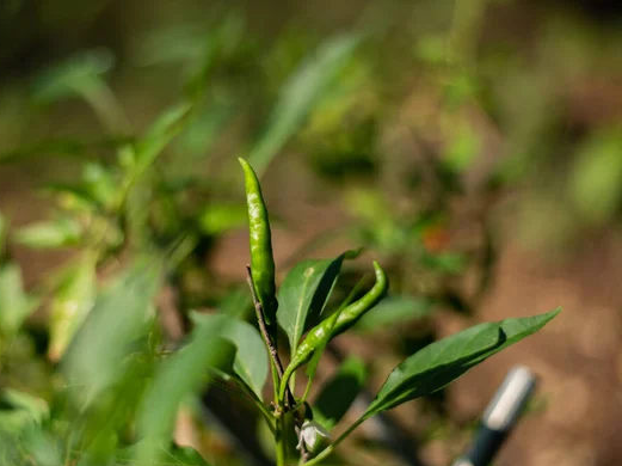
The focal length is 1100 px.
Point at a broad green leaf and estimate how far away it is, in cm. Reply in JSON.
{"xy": [450, 359], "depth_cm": 38.6}
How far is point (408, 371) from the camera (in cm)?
39.6
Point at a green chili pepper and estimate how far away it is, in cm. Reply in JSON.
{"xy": [260, 246], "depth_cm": 37.4}
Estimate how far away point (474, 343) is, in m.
0.385
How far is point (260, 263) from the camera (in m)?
0.375
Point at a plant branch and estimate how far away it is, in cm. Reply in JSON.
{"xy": [268, 337], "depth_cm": 37.4}
